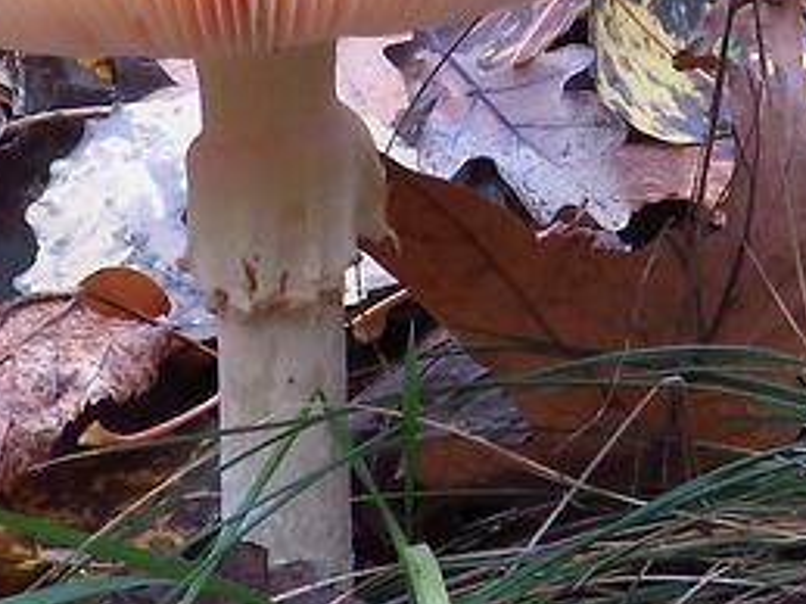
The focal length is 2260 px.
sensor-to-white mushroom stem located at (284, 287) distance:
11.9 inches
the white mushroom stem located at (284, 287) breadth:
0.7 inches
